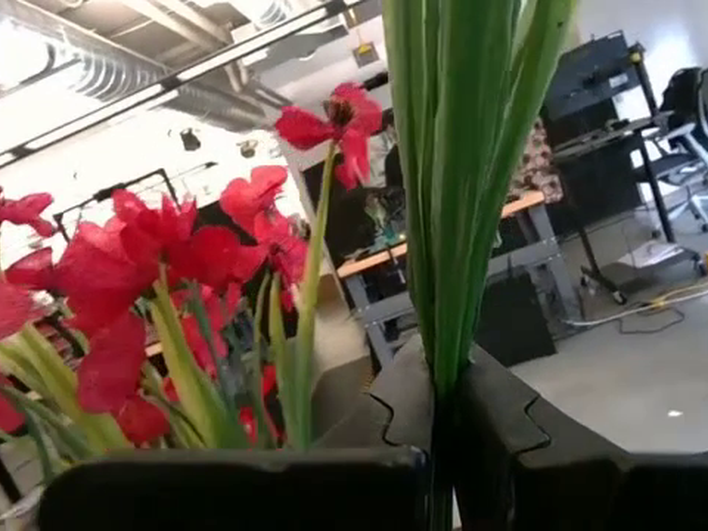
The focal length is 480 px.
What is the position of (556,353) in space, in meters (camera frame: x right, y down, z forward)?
(1.077, 0.467, 2.434)

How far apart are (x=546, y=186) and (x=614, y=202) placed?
1.709ft

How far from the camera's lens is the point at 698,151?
9.854 ft

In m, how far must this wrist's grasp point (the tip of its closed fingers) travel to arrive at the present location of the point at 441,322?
0.024

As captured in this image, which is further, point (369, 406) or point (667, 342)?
point (667, 342)

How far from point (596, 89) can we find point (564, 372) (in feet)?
5.652

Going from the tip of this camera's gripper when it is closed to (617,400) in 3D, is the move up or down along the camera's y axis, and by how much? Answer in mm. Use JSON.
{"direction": "down", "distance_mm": 522}

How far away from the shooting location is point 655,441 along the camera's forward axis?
4.931 feet

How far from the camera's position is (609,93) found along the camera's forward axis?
2.734m

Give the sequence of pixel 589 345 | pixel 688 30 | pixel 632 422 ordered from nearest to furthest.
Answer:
pixel 632 422, pixel 589 345, pixel 688 30

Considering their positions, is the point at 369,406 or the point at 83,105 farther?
the point at 83,105

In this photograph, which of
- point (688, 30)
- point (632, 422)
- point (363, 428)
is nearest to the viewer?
point (363, 428)

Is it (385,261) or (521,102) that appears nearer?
(521,102)

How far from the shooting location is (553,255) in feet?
8.769

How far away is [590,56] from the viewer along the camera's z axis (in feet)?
8.867

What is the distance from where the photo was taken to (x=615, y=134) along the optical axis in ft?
8.978

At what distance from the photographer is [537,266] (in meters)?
2.652

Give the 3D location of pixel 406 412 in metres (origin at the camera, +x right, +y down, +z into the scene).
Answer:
(0.007, 0.021, 0.066)

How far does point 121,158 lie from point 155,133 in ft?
1.033

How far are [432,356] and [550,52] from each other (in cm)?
5.6

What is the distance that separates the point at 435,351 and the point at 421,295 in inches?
0.45

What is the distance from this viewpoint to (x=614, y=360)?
83.12 inches

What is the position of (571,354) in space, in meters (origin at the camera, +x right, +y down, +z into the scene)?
(1.115, 0.458, 2.342)

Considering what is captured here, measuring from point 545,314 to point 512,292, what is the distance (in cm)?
28.0

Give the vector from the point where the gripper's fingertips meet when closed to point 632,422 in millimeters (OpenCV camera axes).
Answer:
(998, 557, 1537)

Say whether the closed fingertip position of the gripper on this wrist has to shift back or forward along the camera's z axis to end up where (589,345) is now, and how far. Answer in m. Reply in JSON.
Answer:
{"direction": "forward", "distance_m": 2.239}

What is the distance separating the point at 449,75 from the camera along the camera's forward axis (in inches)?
2.81
